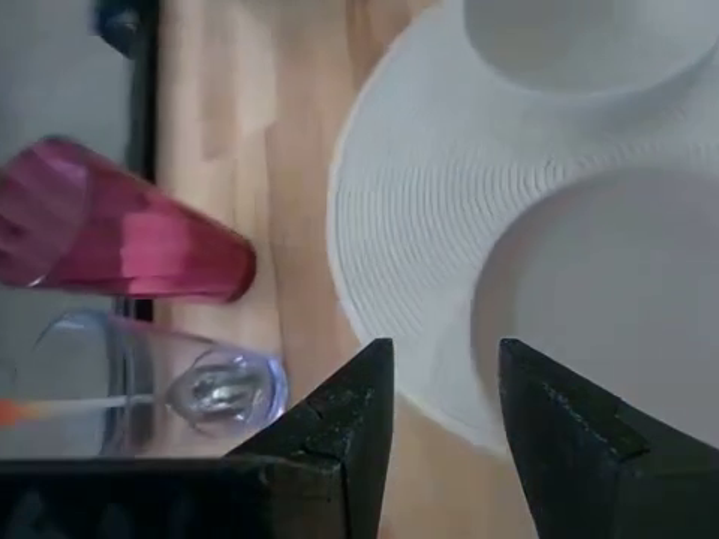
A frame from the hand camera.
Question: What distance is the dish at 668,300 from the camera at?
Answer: 26.2cm.

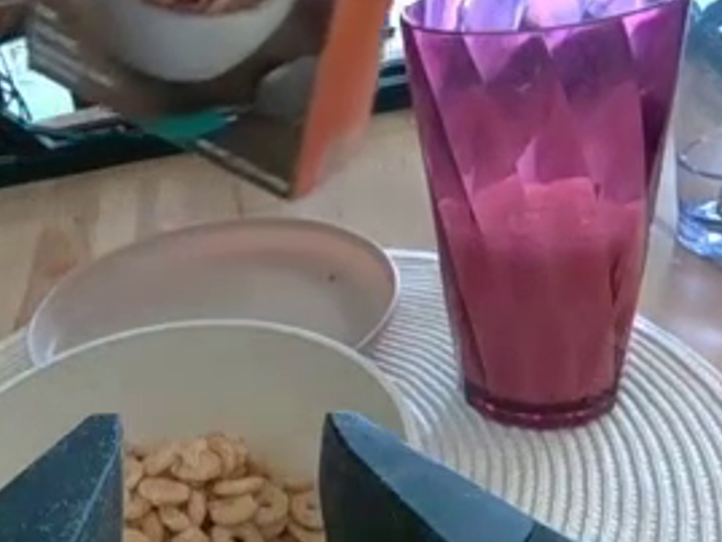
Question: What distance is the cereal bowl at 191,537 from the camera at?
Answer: 23.5cm.

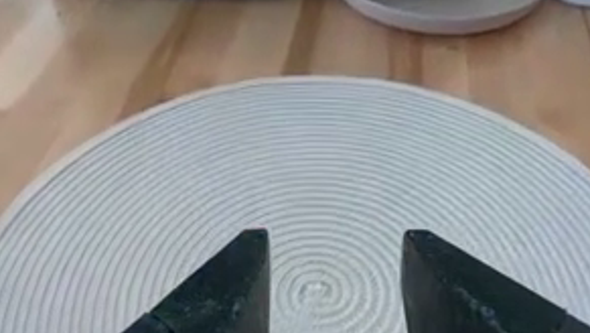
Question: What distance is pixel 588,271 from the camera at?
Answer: 33.9cm.

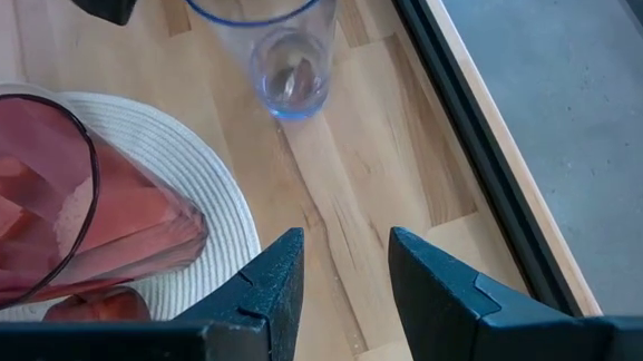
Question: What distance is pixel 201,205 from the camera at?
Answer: 30.4cm.

